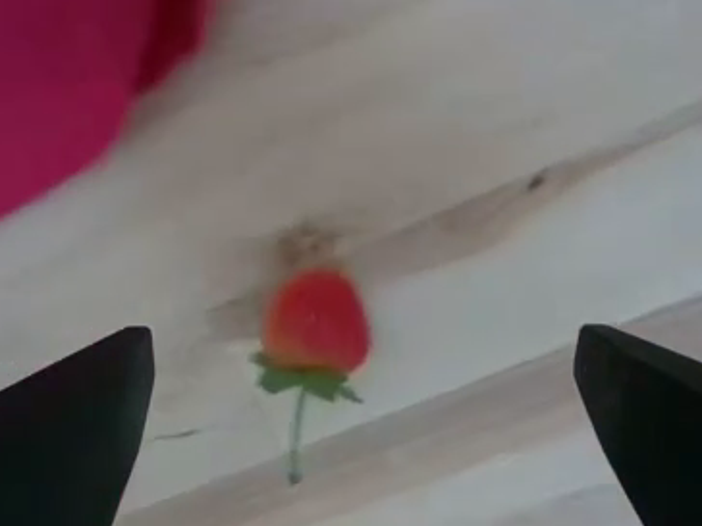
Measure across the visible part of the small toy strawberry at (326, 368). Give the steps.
Actual span ≈ 2.6 cm
Edge pixels: (262, 389), (367, 356)
Span in pixels = √((367 - 262)² + (389 - 356)²) = 110 px
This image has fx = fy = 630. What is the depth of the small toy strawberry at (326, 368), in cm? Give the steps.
Depth = focal length · actual span / span in pixels = 630 · 2.6 / 110 = 14.9 cm
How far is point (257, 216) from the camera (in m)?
0.149
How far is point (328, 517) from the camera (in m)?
0.181
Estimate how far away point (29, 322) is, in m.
0.158
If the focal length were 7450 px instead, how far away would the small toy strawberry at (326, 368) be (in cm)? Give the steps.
Depth = focal length · actual span / span in pixels = 7450 · 2.6 / 110 = 176.1 cm
